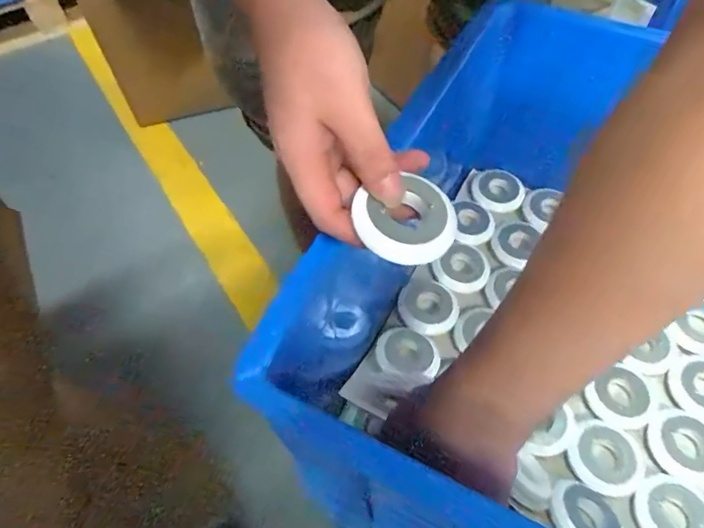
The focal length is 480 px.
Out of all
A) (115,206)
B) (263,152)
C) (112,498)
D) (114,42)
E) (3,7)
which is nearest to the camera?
(112,498)

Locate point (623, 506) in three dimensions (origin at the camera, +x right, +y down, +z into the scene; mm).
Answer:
(210, 188, 368)

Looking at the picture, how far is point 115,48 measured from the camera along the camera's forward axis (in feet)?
3.404

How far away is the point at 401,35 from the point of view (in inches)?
16.68

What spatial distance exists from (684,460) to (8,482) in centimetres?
86.0

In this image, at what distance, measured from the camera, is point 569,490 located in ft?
1.167

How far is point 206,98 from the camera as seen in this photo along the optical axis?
1.176 m

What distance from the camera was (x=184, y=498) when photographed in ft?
2.840

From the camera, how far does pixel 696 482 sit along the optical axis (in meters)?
0.376

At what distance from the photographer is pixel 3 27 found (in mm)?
1373

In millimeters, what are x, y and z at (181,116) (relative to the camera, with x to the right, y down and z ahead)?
(-422, -364, 1177)

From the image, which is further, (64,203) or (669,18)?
(64,203)

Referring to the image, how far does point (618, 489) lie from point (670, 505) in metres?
0.041

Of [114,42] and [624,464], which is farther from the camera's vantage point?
[114,42]

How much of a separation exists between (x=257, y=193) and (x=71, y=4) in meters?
0.982

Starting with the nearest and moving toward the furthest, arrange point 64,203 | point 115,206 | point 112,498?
point 112,498 < point 64,203 < point 115,206

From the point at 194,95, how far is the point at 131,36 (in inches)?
7.06

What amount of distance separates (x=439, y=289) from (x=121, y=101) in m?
1.146

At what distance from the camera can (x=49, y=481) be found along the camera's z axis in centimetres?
75.4

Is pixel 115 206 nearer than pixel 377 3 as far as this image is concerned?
No

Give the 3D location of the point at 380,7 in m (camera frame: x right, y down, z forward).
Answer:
(0.024, -0.220, 0.409)

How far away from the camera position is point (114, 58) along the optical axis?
1044mm

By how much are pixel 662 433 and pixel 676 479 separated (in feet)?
0.113
